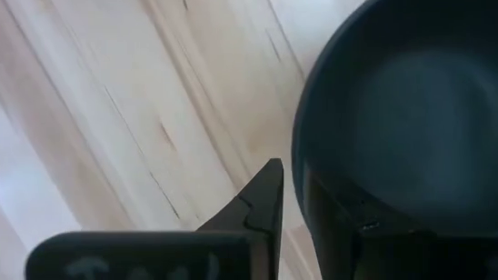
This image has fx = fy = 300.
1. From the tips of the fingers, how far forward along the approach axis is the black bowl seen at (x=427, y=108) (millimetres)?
68
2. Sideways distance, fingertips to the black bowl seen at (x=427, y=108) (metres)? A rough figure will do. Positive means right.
+0.09
